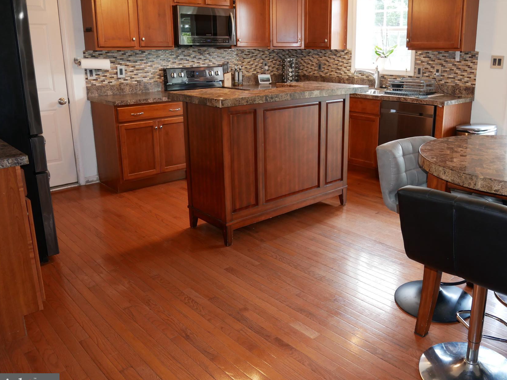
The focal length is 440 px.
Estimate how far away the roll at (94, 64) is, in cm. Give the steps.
Endpoints: (74, 62), (110, 63)
True size ≈ 35.5 cm
Apparent size = sqrt((110 - 74)^2 + (63 - 62)^2) = 36 px
Depth = focal length * true size / apparent size = 440 * 35.5 / 36 = 433.9 cm
